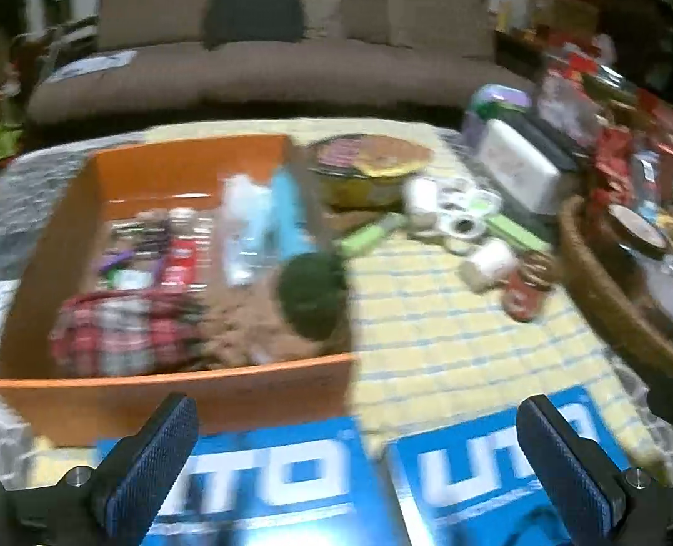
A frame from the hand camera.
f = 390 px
is the camera less than 70 cm away from the spot at (224,12)
Return a boolean. Answer: false
Q: distance between the red plaid pouch located at (117,327) and the orange cardboard box located at (257,397)? Answer in a sentence. Answer: distance from the red plaid pouch located at (117,327) to the orange cardboard box located at (257,397) is roughly 12.9 cm
Roughly how far is the spot at (195,460) from the spot at (86,51) in the actual scene? Answer in a sentence. Answer: The vector from the spot at (195,460) to the spot at (86,51) has a length of 171.9 cm.
